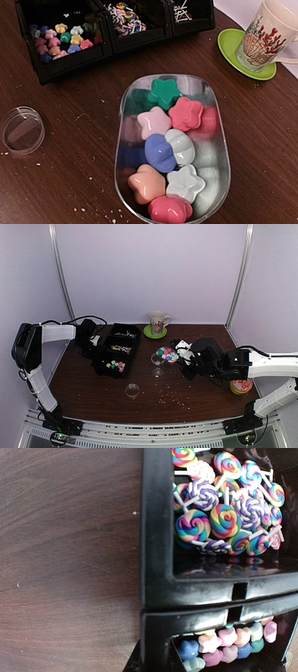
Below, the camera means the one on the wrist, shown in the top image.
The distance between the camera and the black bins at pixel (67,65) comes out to 313 mm.
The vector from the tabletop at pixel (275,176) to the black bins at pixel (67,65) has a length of 373 mm.
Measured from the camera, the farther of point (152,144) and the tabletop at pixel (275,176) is the tabletop at pixel (275,176).
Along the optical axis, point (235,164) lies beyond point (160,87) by 176 mm.
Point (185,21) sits 408 mm from the camera.
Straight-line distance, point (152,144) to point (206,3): 405 mm.
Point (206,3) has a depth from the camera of 430 mm.
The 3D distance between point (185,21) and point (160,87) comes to 306 mm.
